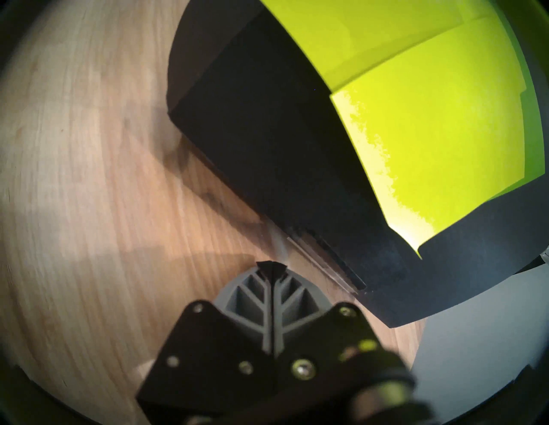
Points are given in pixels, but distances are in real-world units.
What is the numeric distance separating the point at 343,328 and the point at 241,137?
0.076m

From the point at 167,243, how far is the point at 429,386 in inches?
71.06

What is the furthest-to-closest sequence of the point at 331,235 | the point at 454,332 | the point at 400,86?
1. the point at 454,332
2. the point at 331,235
3. the point at 400,86

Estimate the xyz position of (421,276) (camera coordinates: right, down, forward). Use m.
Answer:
(0.089, 0.039, 0.115)

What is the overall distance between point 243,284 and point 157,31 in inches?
6.77

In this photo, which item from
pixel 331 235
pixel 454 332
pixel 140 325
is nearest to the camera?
pixel 140 325

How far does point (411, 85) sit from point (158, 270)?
0.114 meters

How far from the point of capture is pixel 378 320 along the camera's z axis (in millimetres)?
224

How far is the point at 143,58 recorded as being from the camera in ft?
0.347

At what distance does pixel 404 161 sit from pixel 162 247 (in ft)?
0.335

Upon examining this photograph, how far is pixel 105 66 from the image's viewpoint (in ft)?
0.288

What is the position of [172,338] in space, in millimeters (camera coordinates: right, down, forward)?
(-33, 41, 61)

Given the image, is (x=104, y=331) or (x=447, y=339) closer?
(x=104, y=331)

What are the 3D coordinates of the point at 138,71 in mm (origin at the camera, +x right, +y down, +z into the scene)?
(-77, -79, 102)

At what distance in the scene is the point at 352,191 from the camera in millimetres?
84

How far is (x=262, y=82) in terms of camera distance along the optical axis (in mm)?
63

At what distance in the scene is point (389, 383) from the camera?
43 millimetres

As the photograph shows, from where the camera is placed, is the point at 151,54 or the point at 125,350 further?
the point at 151,54

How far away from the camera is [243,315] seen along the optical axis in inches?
3.57

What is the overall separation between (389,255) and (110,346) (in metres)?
0.132

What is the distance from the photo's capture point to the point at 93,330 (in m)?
0.062

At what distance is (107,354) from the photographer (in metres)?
0.063
